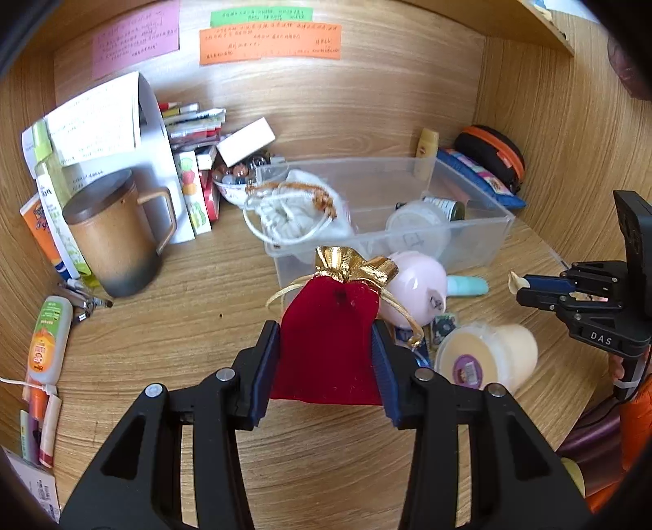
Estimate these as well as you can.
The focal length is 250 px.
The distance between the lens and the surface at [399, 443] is 5 inches.
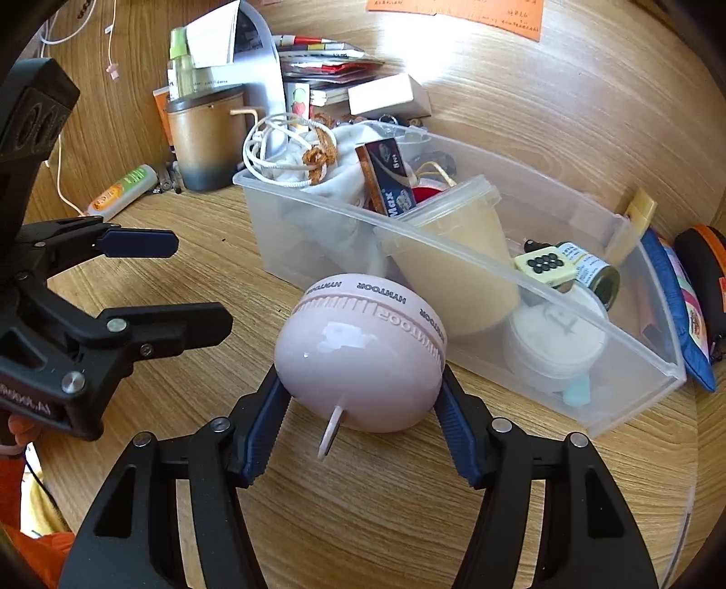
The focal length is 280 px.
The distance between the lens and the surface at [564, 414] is 5 inches.
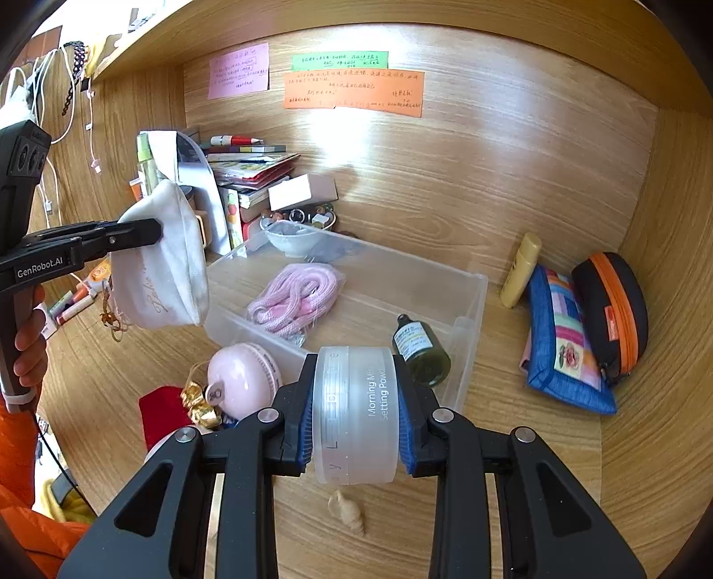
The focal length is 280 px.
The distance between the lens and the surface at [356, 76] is 11 inches.
